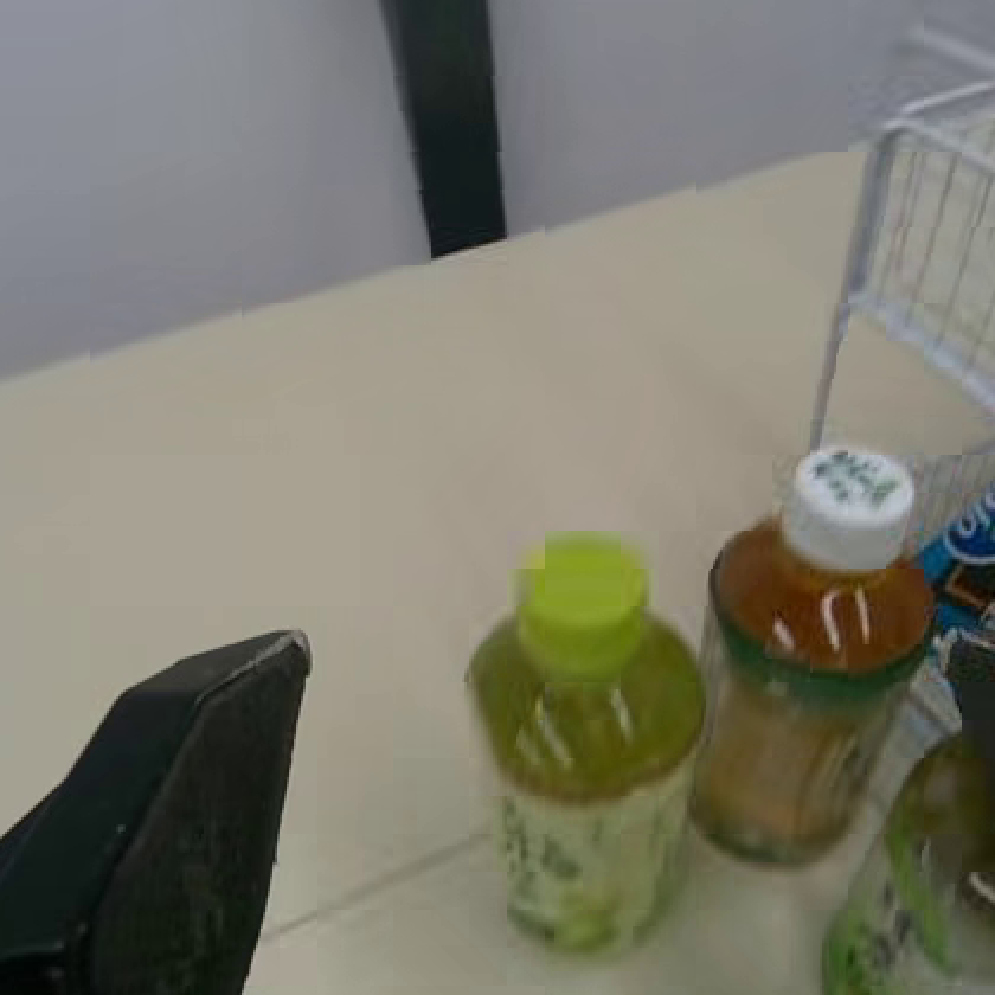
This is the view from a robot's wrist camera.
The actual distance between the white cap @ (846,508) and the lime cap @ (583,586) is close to 66 millimetres.
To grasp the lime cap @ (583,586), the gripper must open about 27 millimetres.
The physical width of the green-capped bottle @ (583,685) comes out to 52 millimetres.
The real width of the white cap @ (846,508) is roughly 28 millimetres.
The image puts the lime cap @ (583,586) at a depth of 205 millimetres.
